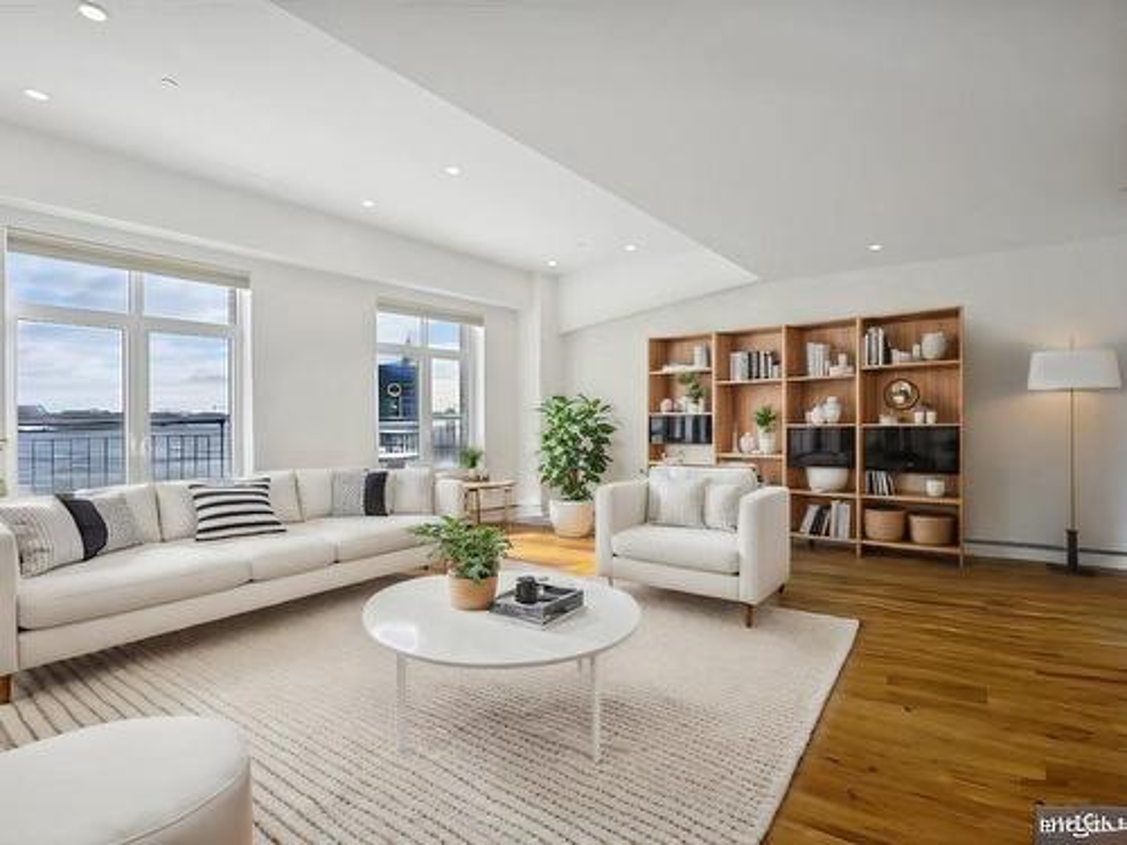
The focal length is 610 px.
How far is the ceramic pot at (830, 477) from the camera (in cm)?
500.0
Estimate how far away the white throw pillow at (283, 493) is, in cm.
407.2
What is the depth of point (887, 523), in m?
4.734
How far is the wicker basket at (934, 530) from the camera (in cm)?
456.6
